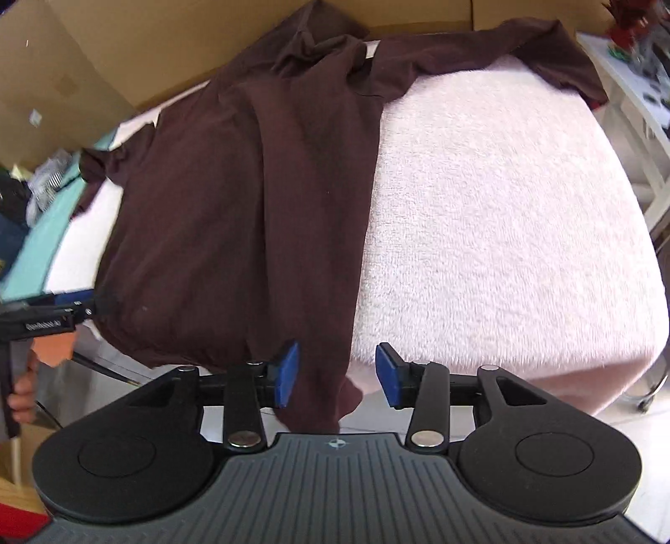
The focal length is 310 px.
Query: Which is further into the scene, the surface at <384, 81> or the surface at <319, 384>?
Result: The surface at <384, 81>
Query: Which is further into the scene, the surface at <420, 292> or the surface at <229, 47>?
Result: The surface at <229, 47>
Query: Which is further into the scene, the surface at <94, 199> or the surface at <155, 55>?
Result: The surface at <94, 199>
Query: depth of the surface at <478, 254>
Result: 7.9 in
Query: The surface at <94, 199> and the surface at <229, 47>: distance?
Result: 13.7 in
